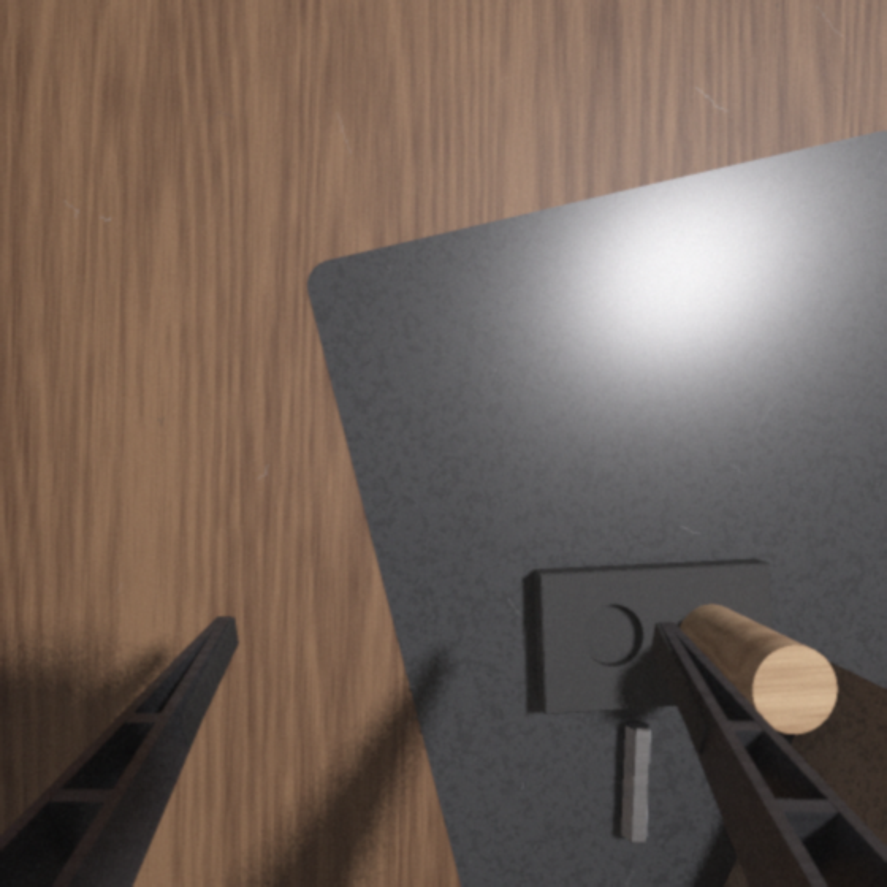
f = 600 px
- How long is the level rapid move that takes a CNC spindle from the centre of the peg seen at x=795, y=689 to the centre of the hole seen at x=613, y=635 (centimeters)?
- 3.0 centimeters
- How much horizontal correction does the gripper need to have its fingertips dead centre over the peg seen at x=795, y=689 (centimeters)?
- 8.8 centimeters
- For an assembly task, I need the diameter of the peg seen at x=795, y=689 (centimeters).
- 2.1 centimeters
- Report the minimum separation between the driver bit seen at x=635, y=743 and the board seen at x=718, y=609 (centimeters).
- 0.7 centimeters
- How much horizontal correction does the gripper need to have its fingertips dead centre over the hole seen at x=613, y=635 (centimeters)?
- 5.8 centimeters
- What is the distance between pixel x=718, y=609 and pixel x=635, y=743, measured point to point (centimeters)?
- 4.8 centimeters
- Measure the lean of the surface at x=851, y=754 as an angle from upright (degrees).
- 0 deg
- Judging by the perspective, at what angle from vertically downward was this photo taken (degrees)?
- 4 deg
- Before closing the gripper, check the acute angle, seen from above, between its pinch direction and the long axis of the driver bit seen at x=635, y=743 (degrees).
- 88 deg
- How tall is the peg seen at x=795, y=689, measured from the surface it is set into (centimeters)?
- 3.9 centimeters
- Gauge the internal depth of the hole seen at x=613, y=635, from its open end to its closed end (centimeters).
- 0.4 centimeters
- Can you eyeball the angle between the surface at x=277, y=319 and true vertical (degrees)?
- 90 deg
